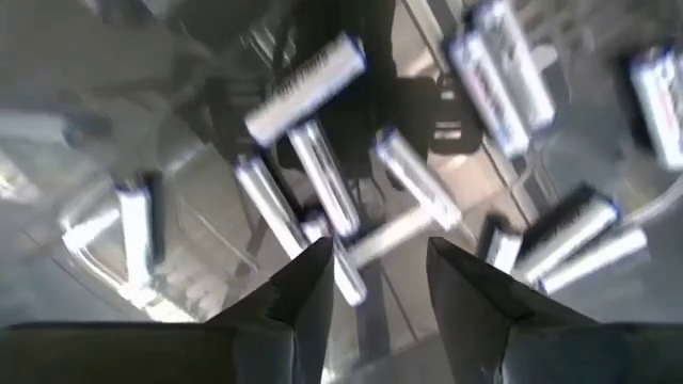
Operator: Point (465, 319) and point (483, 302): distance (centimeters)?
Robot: 1.1
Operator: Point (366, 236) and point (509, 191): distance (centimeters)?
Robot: 6.0
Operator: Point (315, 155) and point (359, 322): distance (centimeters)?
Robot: 9.0
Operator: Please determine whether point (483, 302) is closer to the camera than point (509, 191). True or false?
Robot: true
